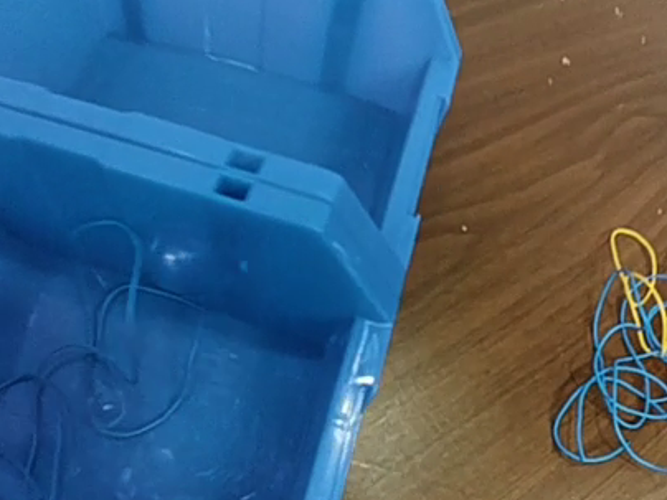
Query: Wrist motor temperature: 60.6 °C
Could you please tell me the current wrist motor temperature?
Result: 60.6 °C
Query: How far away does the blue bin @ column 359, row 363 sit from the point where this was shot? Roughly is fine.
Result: about 210 millimeters
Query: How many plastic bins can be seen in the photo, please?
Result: There are two plastic bins in view.
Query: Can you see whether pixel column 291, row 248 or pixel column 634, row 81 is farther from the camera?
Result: pixel column 634, row 81
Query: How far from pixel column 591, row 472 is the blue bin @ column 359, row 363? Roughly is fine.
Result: about 151 millimeters
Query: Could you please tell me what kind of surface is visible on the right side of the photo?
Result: It is a brown surface with a wood-grain look.
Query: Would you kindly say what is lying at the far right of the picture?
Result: A tangle of thin wires or cords
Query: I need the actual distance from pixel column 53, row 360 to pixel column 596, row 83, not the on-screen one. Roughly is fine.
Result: about 402 millimeters
